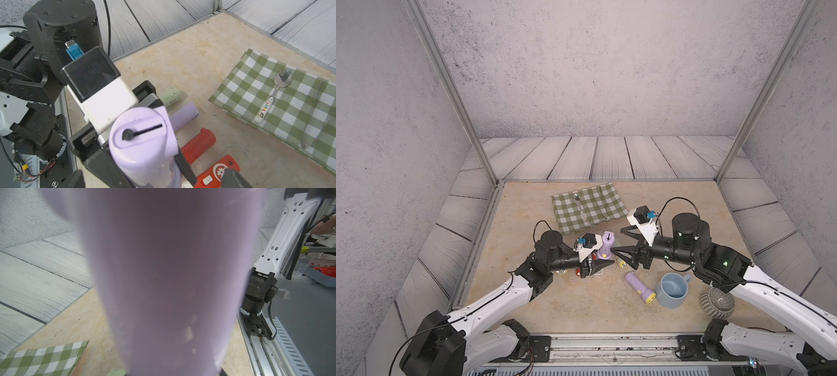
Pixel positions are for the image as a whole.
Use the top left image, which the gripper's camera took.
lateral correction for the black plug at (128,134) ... left
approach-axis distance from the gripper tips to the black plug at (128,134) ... 0.4 inches
